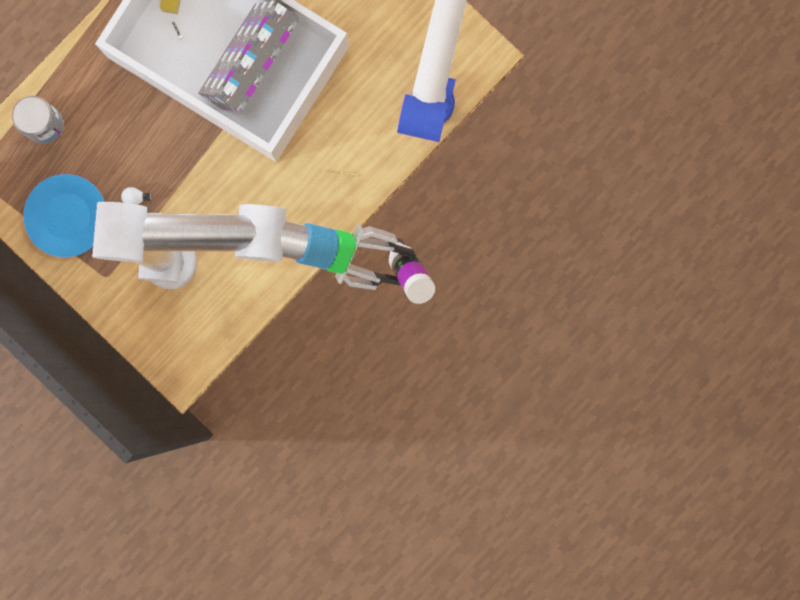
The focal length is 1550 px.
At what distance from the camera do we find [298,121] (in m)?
2.918

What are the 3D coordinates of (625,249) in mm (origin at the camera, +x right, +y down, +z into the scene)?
(561, -126, 3866)

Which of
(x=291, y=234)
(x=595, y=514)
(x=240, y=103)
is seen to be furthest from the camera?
(x=595, y=514)

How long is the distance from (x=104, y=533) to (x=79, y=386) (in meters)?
1.075

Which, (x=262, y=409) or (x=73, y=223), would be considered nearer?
(x=73, y=223)

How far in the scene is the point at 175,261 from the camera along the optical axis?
2.791 metres

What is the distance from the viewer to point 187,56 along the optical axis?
2.962 m

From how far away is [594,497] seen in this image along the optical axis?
3.832 meters

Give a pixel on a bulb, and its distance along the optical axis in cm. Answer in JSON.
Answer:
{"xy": [135, 196], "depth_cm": 291.7}

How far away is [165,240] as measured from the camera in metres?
2.343

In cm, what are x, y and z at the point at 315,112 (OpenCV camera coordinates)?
(-16.1, -35.7, 296.0)

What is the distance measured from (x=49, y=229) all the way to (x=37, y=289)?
0.576 metres

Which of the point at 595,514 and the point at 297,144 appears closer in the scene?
the point at 297,144

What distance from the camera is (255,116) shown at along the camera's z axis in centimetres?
295.5

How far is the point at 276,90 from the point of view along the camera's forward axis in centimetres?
295.8

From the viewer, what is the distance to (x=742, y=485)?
3833 millimetres

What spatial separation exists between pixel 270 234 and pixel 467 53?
28.66 inches

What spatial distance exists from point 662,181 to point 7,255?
1596 mm

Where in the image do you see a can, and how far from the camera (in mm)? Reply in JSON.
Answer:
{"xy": [37, 119], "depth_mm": 2848}
